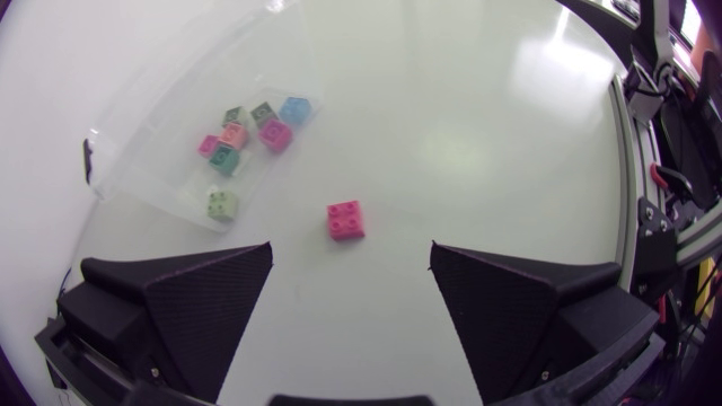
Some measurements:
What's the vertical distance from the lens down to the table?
24.3 centimeters.
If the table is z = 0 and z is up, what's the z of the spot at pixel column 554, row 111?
0.0 centimeters.
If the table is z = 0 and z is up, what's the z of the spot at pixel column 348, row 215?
2.0 centimeters.
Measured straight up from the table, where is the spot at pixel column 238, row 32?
17.4 centimeters.
